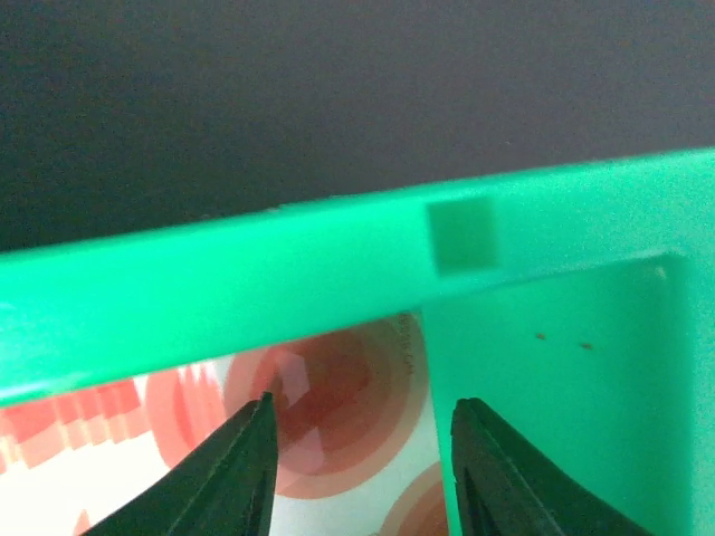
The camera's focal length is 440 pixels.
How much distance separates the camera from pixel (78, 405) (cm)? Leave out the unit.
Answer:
10.6
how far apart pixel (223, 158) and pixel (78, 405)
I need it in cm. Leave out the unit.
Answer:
7.2
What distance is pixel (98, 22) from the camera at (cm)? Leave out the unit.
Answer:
9.4
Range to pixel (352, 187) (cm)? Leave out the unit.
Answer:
11.8
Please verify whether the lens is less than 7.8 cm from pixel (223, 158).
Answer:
no
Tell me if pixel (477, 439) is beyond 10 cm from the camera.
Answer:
no
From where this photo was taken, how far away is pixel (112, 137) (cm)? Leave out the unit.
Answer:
9.8
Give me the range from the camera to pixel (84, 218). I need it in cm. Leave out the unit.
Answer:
9.9
